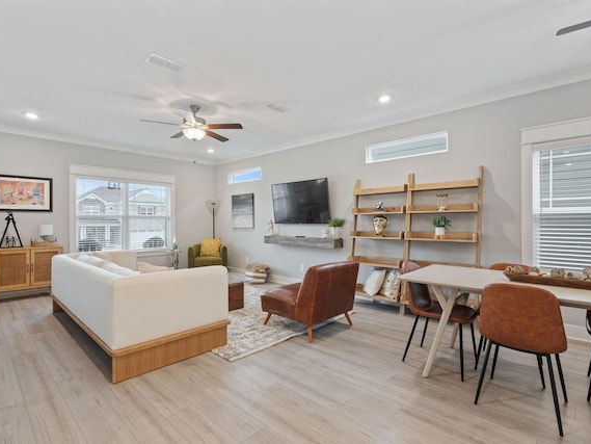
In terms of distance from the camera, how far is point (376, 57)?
298 cm

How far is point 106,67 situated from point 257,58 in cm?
153

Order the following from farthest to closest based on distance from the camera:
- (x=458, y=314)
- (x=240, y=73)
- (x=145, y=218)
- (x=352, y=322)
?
(x=145, y=218) → (x=352, y=322) → (x=240, y=73) → (x=458, y=314)

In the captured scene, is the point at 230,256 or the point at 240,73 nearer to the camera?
the point at 240,73

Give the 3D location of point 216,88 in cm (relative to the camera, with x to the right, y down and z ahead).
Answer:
(-93, -155, 354)

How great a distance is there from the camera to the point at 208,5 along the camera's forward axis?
2.22m

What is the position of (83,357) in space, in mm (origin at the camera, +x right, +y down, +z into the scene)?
(-1979, 1258, 2795)

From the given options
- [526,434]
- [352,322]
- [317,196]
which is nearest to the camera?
[526,434]

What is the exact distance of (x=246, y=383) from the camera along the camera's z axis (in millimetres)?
2402

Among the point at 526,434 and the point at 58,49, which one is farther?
the point at 58,49

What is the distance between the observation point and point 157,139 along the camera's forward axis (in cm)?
568

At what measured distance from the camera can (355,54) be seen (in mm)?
2922

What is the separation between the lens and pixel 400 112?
4426 mm

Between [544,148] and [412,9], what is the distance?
7.77 feet

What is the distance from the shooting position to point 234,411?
2.05m

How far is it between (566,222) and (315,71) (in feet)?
10.5

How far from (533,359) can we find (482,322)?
1.25 metres

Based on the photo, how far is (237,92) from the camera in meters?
3.66

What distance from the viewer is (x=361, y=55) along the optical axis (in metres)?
2.94

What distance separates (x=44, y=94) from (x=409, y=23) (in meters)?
4.14

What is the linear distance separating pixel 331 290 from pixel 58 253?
4.59m

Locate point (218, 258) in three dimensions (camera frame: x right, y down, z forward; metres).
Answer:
(-1.66, 0.78, 6.53)

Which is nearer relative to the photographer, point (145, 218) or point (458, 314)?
point (458, 314)
